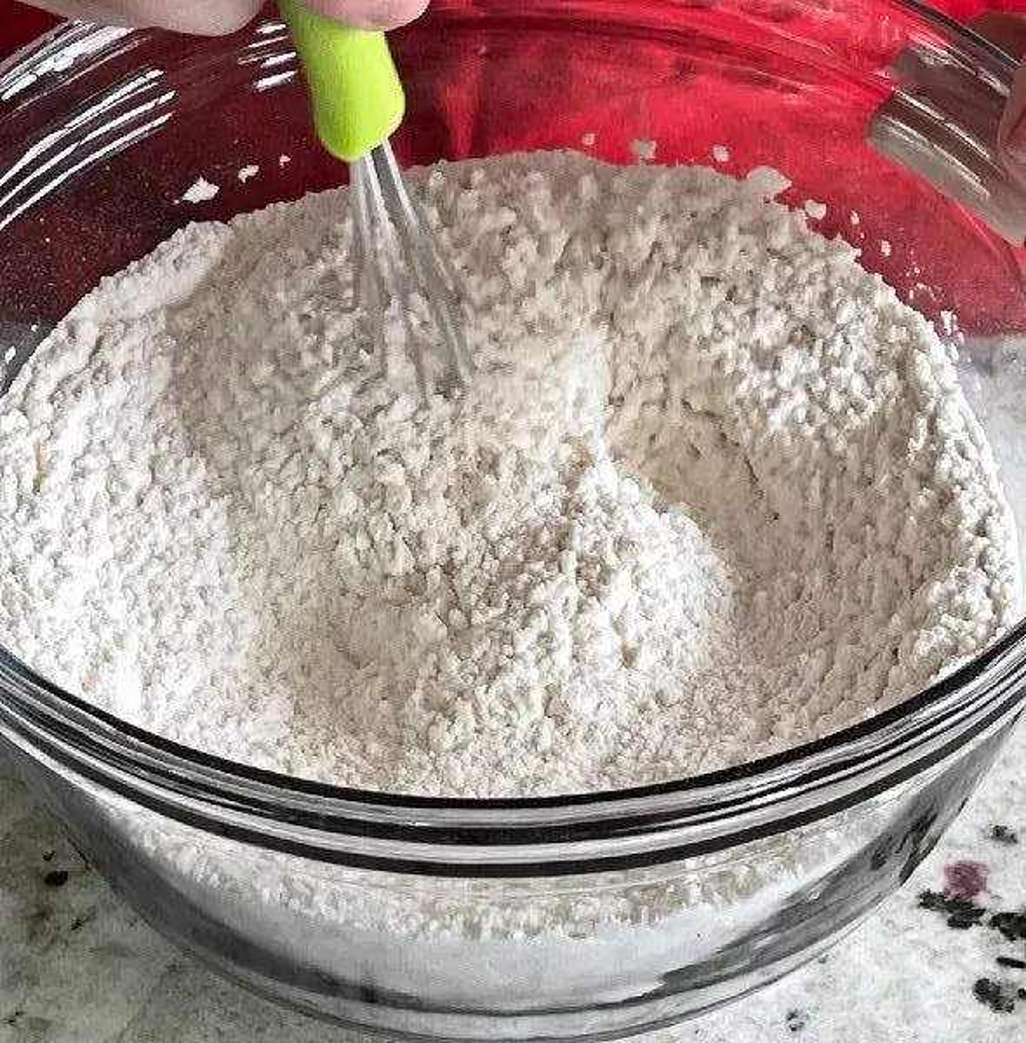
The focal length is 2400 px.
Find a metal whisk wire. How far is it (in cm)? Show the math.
Pixel: (406, 272)
Edges: (366, 155), (447, 390)
Size in the image = √((447 − 366)² + (390 − 155)²) = 249 px
Actual size ≈ 5.8 cm
Depth = focal length × actual size ÷ size in the image = 2400 × 5.8 ÷ 249 = 55.9 cm
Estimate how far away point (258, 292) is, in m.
0.567
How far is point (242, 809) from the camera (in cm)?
43.2
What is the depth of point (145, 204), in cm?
59.1
